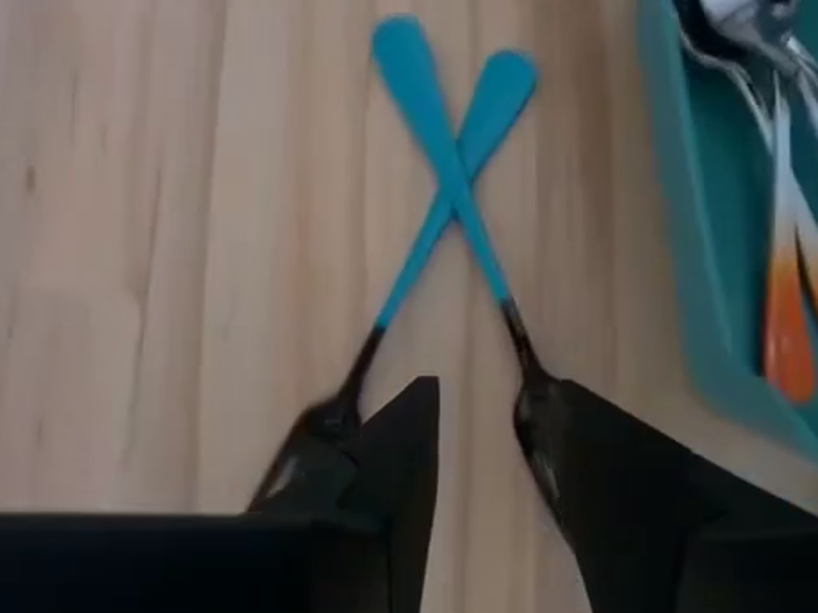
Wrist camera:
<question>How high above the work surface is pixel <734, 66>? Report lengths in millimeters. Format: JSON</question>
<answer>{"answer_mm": 20}</answer>
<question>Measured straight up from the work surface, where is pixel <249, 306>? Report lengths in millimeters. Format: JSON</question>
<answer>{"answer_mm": 0}</answer>
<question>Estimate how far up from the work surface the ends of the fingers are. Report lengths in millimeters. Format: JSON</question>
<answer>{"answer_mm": 89}</answer>
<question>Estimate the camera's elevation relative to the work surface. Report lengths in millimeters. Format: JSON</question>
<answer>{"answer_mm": 200}</answer>
